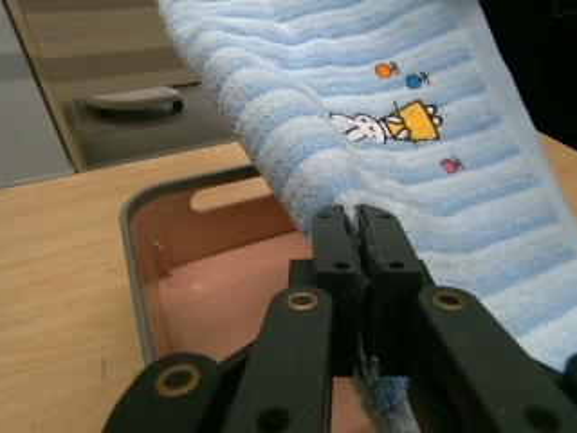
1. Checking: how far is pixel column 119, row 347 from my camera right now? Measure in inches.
12.2 in.
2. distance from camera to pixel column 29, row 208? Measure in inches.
17.4 in.
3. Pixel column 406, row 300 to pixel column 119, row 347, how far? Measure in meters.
0.291 m.
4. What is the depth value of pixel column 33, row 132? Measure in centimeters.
127.2 cm.
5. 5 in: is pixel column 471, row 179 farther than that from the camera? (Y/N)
Y.
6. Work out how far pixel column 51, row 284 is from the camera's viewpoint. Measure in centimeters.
35.8 cm.
